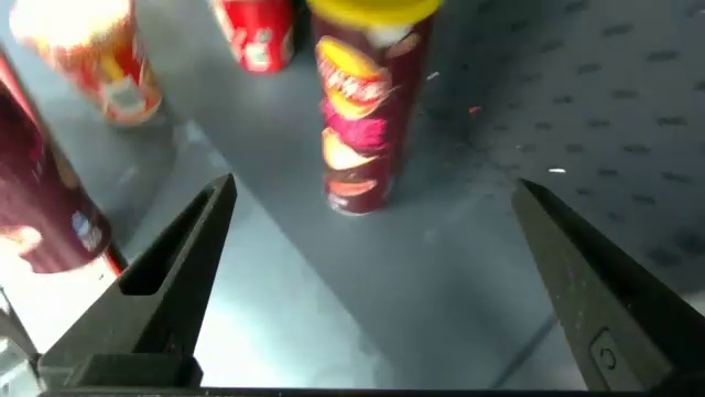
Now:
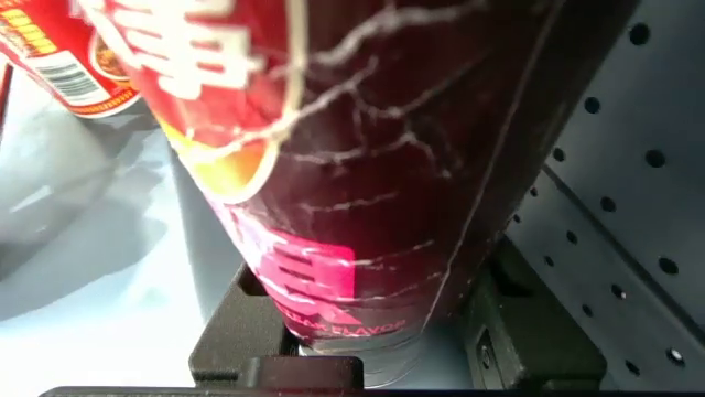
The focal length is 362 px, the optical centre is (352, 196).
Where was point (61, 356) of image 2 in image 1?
hidden
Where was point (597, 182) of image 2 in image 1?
[453, 101]
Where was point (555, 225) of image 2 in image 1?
[441, 128]
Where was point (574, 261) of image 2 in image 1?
[452, 142]
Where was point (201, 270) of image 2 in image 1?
[262, 194]
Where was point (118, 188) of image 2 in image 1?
[182, 159]
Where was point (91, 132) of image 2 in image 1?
[140, 132]
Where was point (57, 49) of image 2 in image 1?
[128, 76]
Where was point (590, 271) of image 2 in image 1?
[459, 144]
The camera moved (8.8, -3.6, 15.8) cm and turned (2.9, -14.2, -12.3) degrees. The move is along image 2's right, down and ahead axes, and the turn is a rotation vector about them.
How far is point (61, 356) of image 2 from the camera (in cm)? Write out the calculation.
Same point in image 1: hidden, so can't triangulate
Estimated depth ~ 18.1 cm
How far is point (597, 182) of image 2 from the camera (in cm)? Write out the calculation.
Same point in image 1: (453, 101)
Lens distortion: small
With the camera's turn undone = (453, 101) rotated by (-2.9, 14.2, 12.3) degrees = (576, 147)
Disparity in y = 147 - 182 = -35 px
Pixels from centre = 147 - 196 = -49 px
Depth = (focal length * move down - pixels from centre * move ahead) / disparity = (362 * (-3.6) - (-49) * 15.8) / (-35) = (-1303.2 - (-774.2)) / (-35) = -529 / (-35) = 15.1 cm
